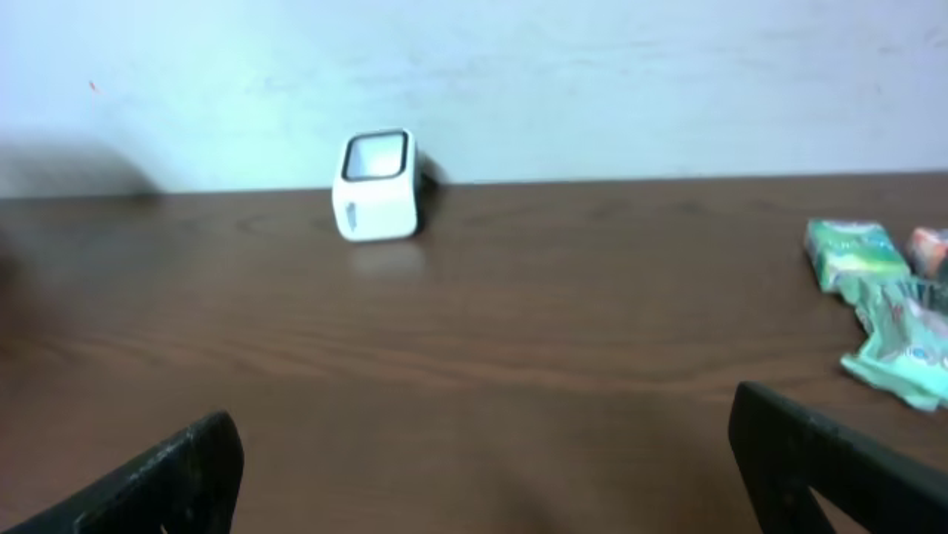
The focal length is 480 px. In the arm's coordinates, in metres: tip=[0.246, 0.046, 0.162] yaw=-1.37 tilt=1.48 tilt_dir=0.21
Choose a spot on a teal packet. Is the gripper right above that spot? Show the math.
Teal packet: pixel (850, 249)
Spot straight below the gripper: below the picture
Error right in the picture ≈ 0.283 m
Error up in the picture ≈ 0.263 m
Picture right, in the arm's axes = (cos(yaw), sin(yaw)) = (cos(-1.37), sin(-1.37)) = (0.199, -0.980)
Picture up, in the arm's axes = (-sin(yaw), cos(yaw)) = (0.980, 0.199)
Move = error right × picture right + error up × picture up = 0.283 × (0.199, -0.980) + 0.263 × (0.980, 0.199) = (0.314, -0.225) m
New position = tip + move = (0.246, 0.046) + (0.314, -0.225) = (0.560, -0.179) m
Length of the move = √(0.314² + (-0.225)²) = 0.386 m
Lined up (within 0.02 m)? 0.386 ≥ 0.02, so no
